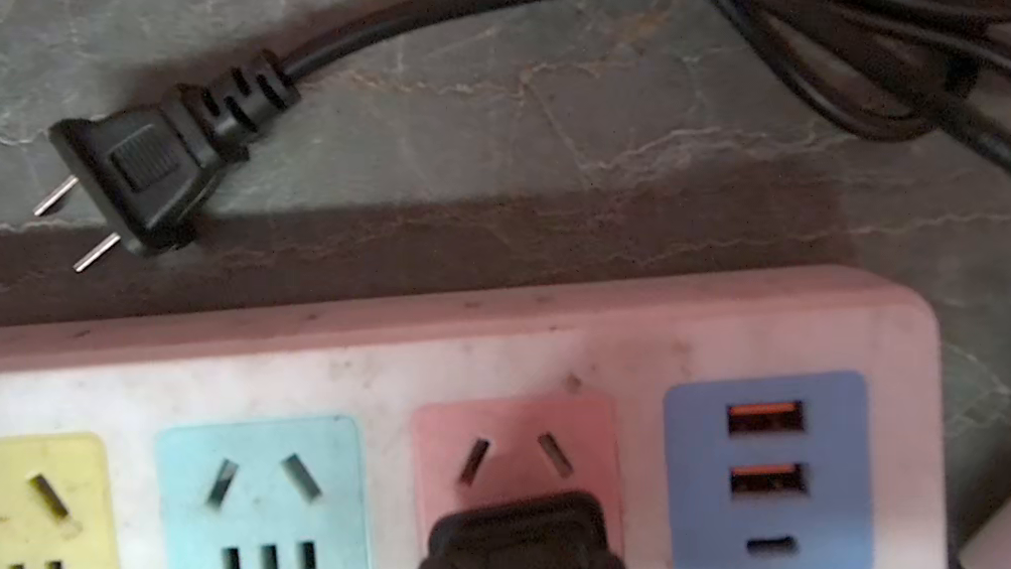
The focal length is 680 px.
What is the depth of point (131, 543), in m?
0.11
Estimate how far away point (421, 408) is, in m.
0.11
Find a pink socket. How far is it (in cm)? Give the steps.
Location: (519, 451)
Opposite edges: (415, 475), (618, 467)
Size in the image = √((618 − 415)² + (475 − 467)²) = 203 px
Real size ≈ 3.4 cm
Distance from the camera = focal length × real size / size in the image = 680 × 3.4 / 203 = 11.4 cm
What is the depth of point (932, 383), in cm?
11.4
